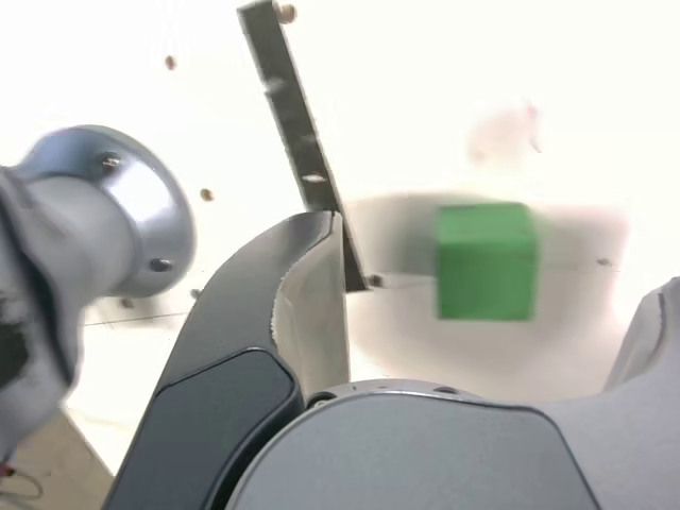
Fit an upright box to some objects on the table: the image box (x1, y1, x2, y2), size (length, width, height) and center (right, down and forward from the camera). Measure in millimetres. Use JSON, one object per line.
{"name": "green cube", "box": [436, 203, 538, 321], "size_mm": [40, 39, 40], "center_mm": [64, 1, 188]}

